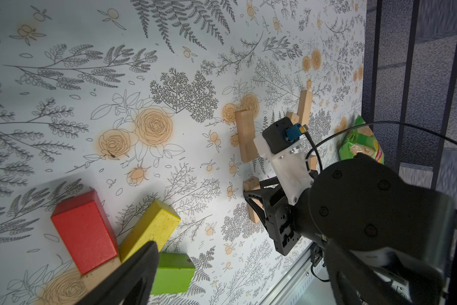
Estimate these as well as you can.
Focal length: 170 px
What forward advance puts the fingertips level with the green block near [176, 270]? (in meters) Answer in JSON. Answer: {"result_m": 0.061}
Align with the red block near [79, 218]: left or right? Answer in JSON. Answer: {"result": "left"}
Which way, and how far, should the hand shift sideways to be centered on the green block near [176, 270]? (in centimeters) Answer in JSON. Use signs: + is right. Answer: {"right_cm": -7.5}
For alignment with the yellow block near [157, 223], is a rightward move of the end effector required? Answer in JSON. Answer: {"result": false}
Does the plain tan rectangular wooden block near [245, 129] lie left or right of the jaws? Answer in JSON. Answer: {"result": "right"}
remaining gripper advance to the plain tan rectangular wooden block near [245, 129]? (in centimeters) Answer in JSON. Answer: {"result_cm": 18.5}
